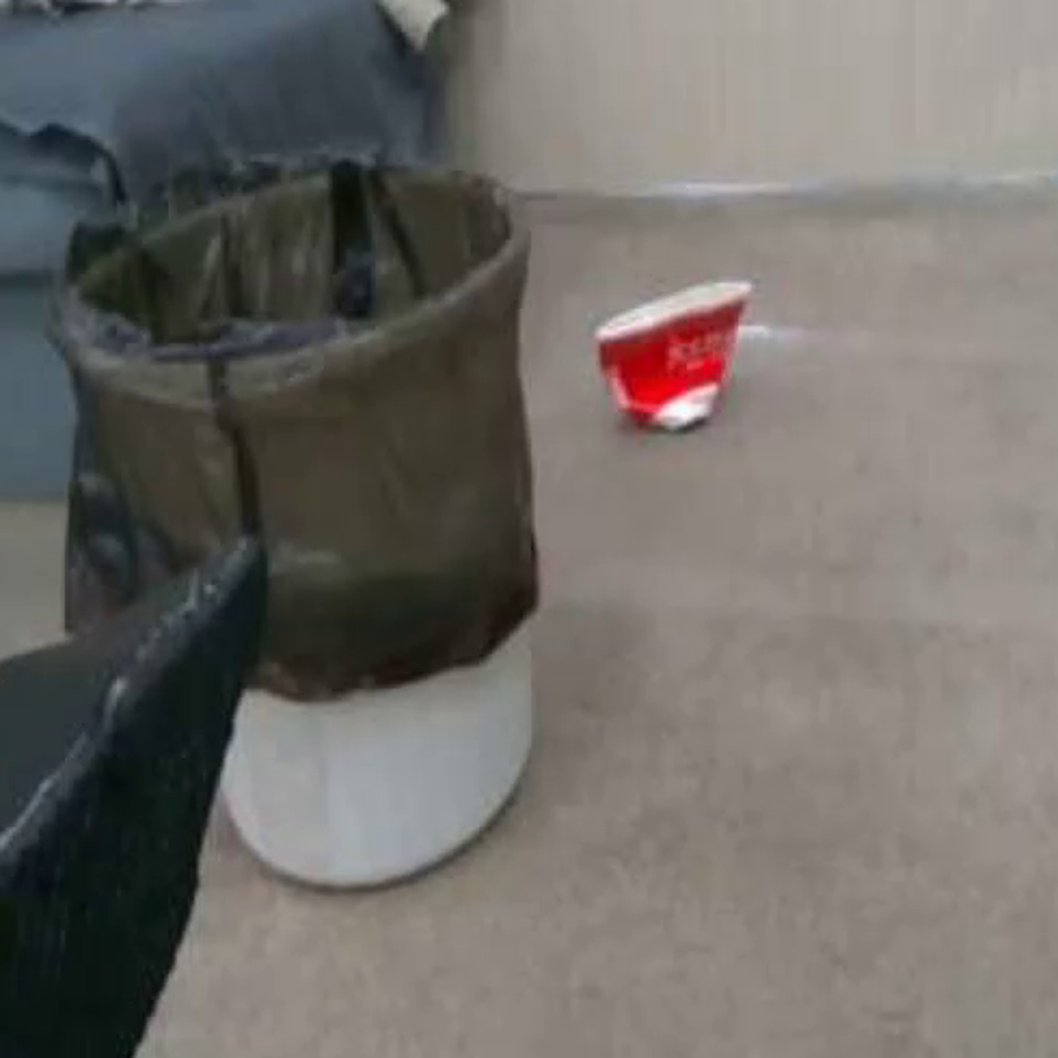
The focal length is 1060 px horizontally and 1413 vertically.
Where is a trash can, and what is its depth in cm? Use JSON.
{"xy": [292, 344], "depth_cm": 44.9}
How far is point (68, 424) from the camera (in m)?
0.92
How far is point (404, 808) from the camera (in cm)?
55.7
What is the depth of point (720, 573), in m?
0.78
